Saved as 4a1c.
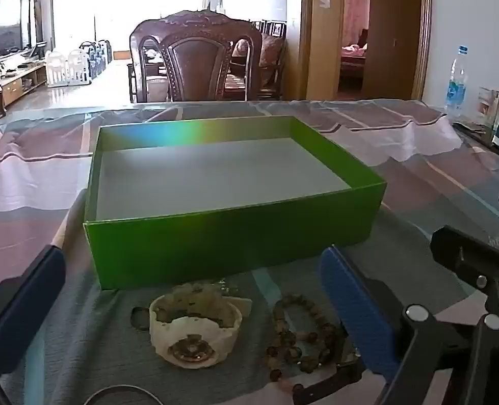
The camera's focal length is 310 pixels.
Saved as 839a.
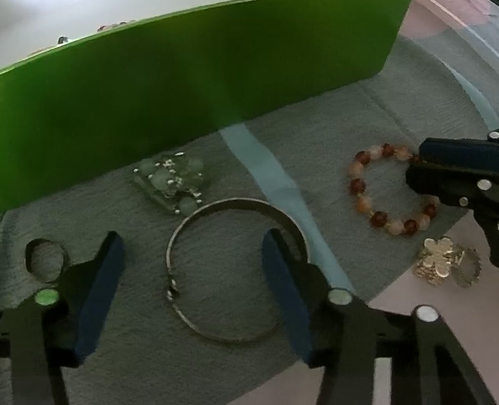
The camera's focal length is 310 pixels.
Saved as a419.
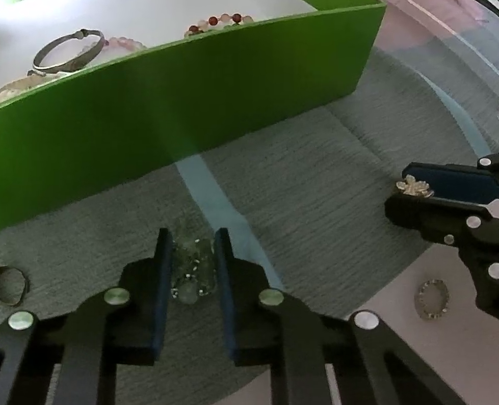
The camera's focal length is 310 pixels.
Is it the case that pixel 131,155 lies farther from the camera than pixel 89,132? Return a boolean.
True
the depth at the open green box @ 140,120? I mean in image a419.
11.9 cm
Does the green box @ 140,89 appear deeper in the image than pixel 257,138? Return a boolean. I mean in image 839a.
False
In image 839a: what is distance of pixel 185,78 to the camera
11.3 cm
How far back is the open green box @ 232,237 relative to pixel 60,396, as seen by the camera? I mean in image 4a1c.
9.7 cm
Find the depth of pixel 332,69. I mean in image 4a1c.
218.9 cm
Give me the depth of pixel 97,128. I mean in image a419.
10.9 cm
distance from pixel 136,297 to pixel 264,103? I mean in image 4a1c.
61.3 cm
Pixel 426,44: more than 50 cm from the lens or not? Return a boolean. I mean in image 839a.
False
